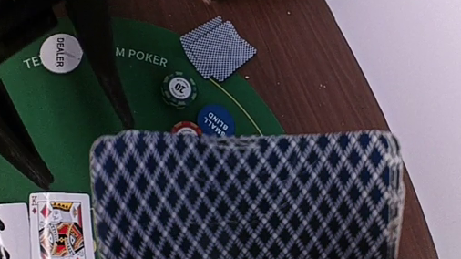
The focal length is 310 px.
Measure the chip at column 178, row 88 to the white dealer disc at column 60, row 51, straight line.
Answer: Around 0.14 m.
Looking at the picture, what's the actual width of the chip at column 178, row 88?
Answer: Around 0.04 m.
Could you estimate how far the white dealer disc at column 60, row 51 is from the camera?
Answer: Around 0.27 m.
